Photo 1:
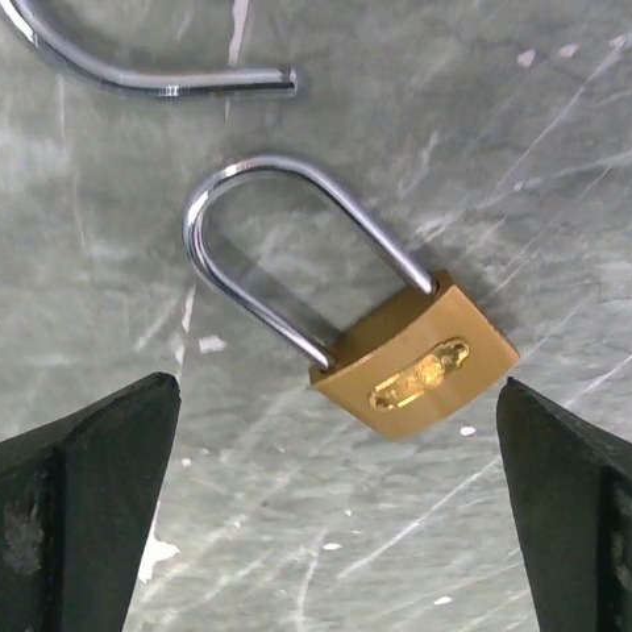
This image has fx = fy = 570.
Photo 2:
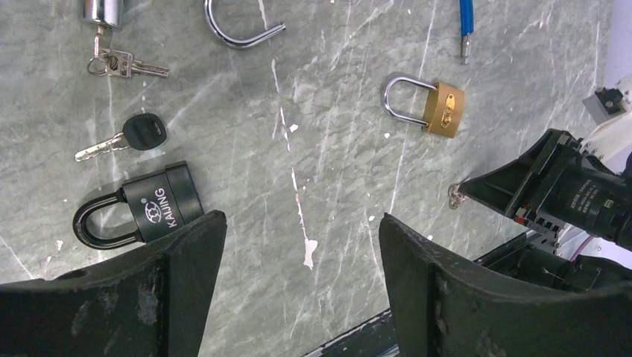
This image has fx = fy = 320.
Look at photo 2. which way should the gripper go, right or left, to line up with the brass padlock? right
